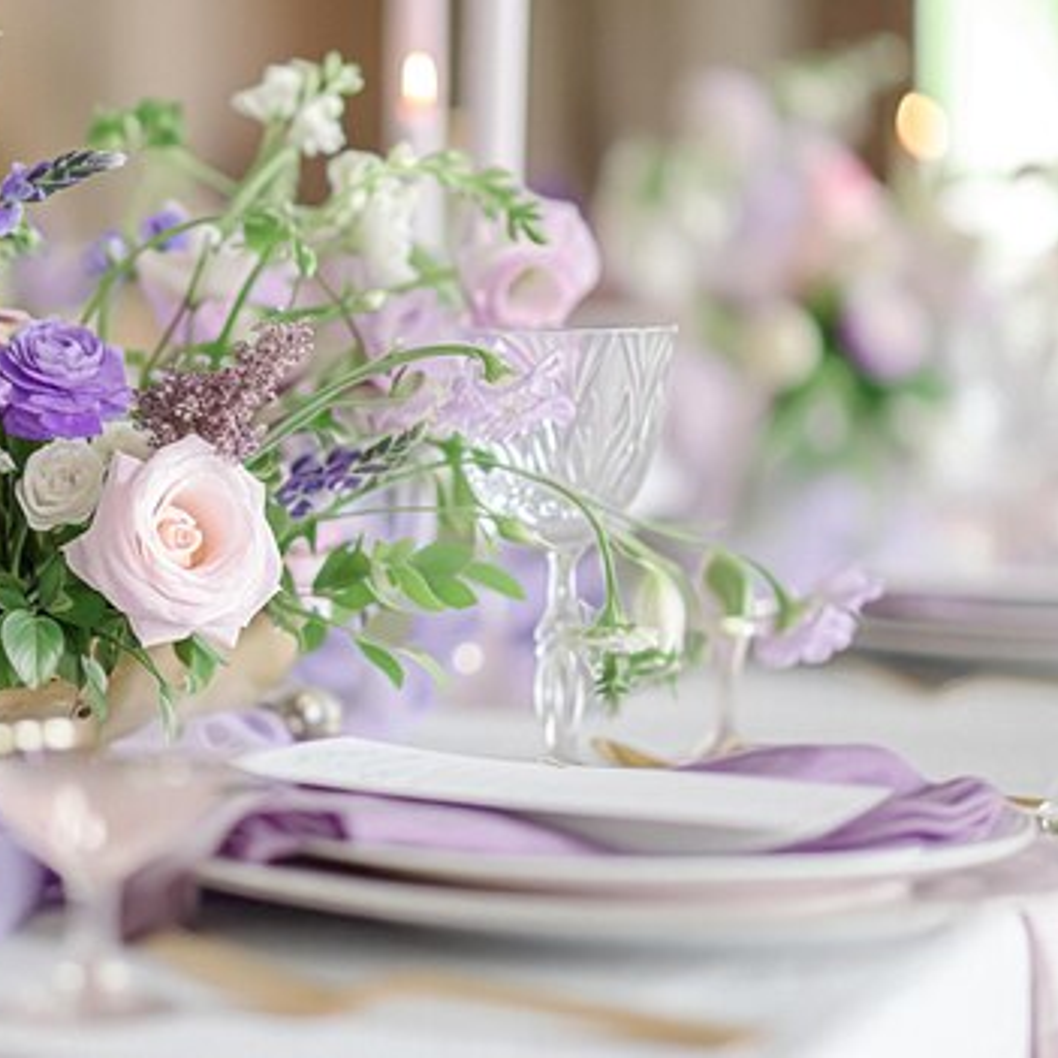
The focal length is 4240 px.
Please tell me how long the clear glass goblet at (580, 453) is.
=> Approximately 18 cm.
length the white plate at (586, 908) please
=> around 24 cm
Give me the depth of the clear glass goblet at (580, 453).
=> I'd estimate 173 cm.
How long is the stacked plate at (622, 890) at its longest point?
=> Best guess, 26 cm.
